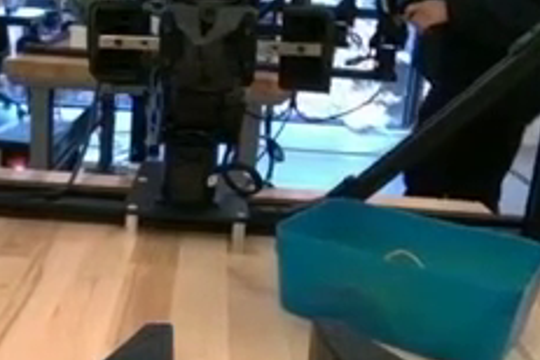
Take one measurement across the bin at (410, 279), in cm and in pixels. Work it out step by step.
Real size ≈ 17.9 cm
Opposite edges: (277, 256), (529, 309)
Size in the image = sqrt((529 - 277)^2 + (309 - 256)^2) = 258 px
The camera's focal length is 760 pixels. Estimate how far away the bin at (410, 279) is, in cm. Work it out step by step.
Depth = focal length * real size / size in the image = 760 * 17.9 / 258 = 52.7 cm
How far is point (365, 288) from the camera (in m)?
0.549
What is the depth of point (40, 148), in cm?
214.5
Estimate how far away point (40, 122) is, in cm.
211.8
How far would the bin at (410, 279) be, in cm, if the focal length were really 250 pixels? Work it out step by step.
Depth = focal length * real size / size in the image = 250 * 17.9 / 258 = 17.3 cm
